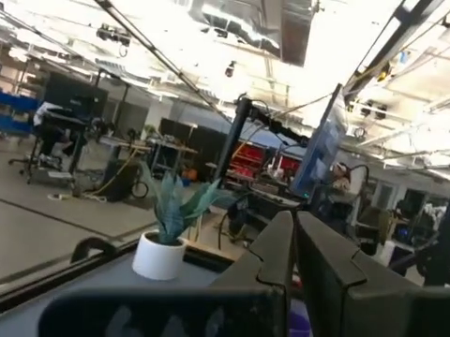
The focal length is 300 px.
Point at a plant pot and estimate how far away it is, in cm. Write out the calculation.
Position in the image: (158, 257)
Opposite edges: (135, 250), (181, 262)
Size in the image = √((181 - 135)² + (262 - 250)²) = 48 px
Actual size ≈ 9.8 cm
Depth = focal length · actual size / size in the image = 300 · 9.8 / 48 = 61.2 cm
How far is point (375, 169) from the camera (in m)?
4.843
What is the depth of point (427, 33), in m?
2.966
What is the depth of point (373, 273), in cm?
6.3
